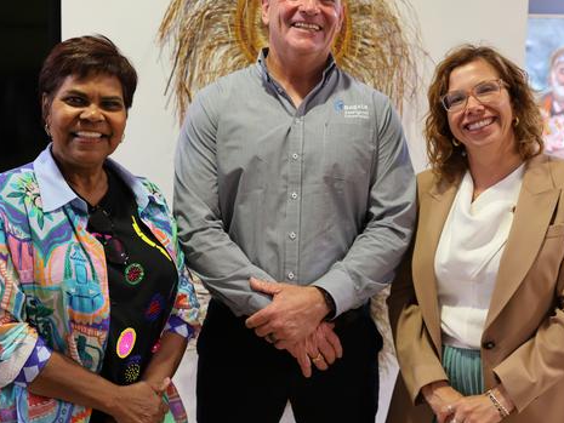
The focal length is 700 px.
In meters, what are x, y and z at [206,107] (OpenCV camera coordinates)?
(-0.20, -0.28, 1.84)

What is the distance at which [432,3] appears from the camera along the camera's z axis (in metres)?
2.59

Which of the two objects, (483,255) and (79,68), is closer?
(79,68)

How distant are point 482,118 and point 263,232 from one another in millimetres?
596

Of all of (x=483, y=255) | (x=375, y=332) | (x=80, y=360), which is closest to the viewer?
(x=80, y=360)

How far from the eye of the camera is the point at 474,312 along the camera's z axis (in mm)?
1647

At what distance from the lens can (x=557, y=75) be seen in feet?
16.0

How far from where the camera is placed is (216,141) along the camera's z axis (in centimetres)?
181

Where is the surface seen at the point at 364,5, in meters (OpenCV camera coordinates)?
(0.30, -0.76, 2.59)

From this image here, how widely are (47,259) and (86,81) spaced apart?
1.17 ft

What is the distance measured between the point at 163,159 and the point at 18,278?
1.35 meters

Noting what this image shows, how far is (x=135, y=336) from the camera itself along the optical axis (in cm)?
140

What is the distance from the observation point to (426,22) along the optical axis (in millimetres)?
2602

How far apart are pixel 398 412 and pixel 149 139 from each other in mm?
1356

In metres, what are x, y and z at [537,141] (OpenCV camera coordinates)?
(0.61, -0.17, 1.70)

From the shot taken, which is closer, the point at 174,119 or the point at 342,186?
the point at 342,186

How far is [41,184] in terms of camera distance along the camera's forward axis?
132 cm

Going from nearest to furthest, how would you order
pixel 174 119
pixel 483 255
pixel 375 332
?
1. pixel 483 255
2. pixel 375 332
3. pixel 174 119

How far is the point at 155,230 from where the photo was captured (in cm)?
149

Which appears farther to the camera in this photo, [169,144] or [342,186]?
[169,144]

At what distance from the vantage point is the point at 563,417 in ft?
5.34

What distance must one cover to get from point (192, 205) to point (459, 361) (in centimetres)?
75

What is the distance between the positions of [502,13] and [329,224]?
1309 millimetres
